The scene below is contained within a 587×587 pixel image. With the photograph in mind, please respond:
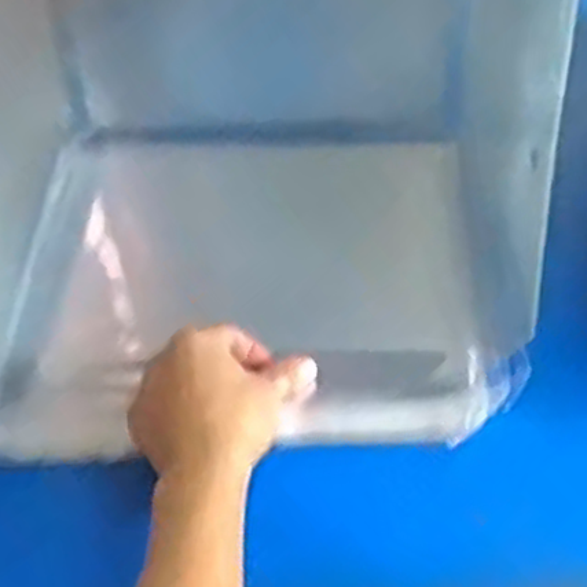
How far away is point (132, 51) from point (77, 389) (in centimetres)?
30.1

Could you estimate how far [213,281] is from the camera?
0.955 meters

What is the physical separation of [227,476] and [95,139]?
457 mm

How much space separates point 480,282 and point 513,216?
70mm

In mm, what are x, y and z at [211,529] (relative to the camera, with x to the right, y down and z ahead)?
(-38, 110, 454)

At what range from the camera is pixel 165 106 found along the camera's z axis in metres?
0.836

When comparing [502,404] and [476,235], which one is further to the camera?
[476,235]

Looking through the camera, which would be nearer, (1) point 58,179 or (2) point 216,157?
(1) point 58,179

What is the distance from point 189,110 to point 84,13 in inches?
4.76

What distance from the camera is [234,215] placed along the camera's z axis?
0.913 meters

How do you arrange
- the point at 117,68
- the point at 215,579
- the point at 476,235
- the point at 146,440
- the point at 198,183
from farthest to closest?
the point at 198,183, the point at 117,68, the point at 476,235, the point at 146,440, the point at 215,579

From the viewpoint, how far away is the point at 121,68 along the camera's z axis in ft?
2.657

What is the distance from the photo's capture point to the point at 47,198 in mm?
749

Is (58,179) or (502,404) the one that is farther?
(58,179)

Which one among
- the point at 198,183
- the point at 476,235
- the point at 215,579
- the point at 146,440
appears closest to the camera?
the point at 215,579

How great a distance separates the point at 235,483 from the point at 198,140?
1.465 feet

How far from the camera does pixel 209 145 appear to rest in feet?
2.843

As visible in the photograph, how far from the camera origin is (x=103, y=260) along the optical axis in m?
0.939

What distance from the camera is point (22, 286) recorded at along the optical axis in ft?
2.223

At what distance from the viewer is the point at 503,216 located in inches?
27.64

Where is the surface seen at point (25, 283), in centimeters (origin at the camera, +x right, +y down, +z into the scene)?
(-18.7, -0.7, 68.3)

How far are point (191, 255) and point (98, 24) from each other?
9.87 inches

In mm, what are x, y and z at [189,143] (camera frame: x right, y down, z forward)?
(-94, -136, 867)
